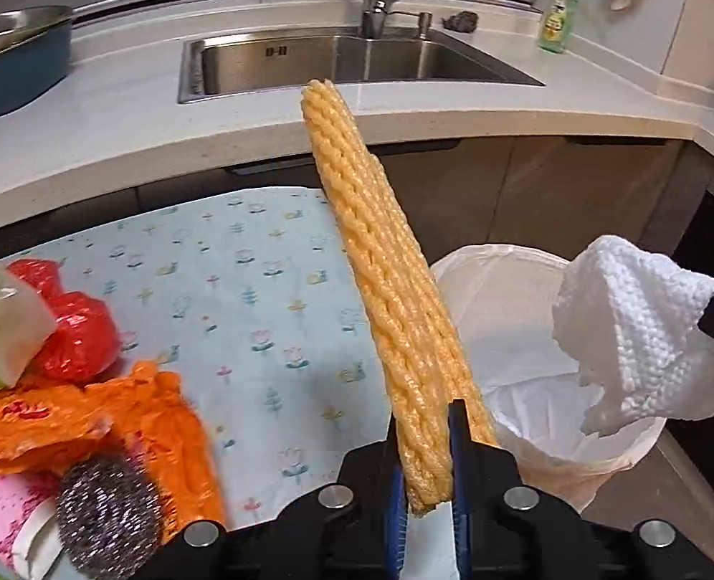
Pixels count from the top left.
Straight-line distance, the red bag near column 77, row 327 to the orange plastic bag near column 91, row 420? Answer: Around 79 millimeters.
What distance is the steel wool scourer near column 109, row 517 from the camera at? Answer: It's roughly 173 millimeters from the lens.
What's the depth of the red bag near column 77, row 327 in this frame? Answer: It's 255 millimeters away.
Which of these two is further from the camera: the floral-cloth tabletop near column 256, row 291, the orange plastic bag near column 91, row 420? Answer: Looks like the floral-cloth tabletop.
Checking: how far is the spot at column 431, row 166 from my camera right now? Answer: It's about 567 millimeters away.
